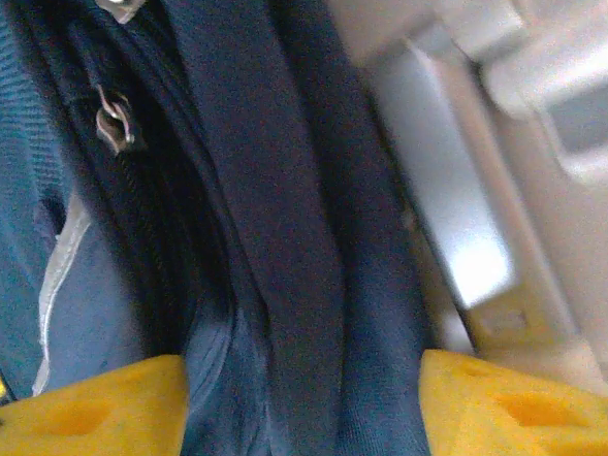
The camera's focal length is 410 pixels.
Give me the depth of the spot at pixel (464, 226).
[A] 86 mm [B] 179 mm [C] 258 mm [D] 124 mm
A
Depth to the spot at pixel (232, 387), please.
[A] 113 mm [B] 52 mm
A
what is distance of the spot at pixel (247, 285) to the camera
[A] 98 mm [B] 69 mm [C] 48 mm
A
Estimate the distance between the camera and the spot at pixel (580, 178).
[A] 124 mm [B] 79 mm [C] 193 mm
B
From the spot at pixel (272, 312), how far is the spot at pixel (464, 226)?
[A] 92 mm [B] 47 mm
B
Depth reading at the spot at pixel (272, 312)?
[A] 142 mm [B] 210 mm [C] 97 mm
C
